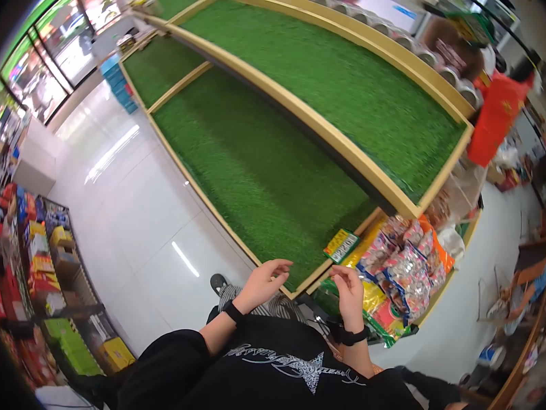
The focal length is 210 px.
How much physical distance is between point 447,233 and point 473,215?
408 mm

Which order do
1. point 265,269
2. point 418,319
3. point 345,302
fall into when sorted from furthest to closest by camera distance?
point 418,319, point 265,269, point 345,302

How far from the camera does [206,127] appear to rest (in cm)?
92.0

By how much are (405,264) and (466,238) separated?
75.2cm

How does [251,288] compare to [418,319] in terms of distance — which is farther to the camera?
[418,319]

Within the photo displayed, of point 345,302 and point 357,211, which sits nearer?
point 345,302

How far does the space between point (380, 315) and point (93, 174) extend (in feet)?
17.903

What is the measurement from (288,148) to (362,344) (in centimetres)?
75.5

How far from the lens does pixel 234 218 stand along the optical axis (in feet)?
2.670

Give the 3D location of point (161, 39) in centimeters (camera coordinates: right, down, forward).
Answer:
(-103.3, -144.9, 121.9)

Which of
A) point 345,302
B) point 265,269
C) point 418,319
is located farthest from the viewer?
point 418,319

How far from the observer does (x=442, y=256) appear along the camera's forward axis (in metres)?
0.599

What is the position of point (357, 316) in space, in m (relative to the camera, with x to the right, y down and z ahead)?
(0.164, 0.224, 0.348)

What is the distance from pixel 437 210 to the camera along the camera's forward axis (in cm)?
61.5

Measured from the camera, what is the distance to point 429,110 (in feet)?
1.280

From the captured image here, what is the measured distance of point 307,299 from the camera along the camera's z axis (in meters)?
0.699

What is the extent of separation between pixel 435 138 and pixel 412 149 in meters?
0.086

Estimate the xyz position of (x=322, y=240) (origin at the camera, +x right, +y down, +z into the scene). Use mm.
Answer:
(182, 134, 757)

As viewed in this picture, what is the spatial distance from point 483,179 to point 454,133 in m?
0.705

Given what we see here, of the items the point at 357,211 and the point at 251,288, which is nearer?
the point at 251,288

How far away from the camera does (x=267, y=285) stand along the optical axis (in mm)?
389

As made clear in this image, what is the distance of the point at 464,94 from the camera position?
0.362 m

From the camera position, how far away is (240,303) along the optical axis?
0.366 meters
